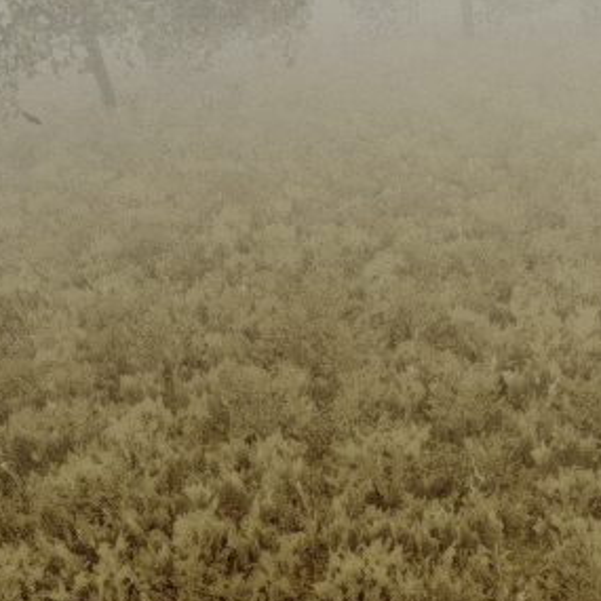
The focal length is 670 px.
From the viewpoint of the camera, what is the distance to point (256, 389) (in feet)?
18.3

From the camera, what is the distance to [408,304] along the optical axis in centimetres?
696

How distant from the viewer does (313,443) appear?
5.69 meters

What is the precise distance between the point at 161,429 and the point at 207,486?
1.08 metres

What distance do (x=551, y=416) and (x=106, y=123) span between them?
17325 mm

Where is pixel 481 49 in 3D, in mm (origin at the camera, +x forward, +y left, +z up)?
(24687, -6042, 8058)

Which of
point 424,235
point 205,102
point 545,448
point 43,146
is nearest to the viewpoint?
point 545,448

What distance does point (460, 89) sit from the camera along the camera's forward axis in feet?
58.5

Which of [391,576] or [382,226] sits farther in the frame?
[382,226]

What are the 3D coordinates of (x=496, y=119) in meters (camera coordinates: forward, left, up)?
(14.26, -3.84, 3.39)

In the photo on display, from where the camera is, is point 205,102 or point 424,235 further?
point 205,102

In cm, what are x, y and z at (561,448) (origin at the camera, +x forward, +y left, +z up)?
(493, -195, -112)

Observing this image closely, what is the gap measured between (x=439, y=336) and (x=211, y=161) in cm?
752

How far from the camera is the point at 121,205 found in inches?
467

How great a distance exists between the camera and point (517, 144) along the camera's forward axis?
1324cm

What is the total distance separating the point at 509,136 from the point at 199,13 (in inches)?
375

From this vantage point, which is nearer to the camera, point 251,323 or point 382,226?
point 251,323

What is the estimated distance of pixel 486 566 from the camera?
4.09 m

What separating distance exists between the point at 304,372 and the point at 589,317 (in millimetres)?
2653

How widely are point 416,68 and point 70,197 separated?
12.7 metres

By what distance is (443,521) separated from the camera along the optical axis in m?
4.34

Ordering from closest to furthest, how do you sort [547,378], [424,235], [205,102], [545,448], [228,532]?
[228,532] < [545,448] < [547,378] < [424,235] < [205,102]

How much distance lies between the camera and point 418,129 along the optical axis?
51.2 feet
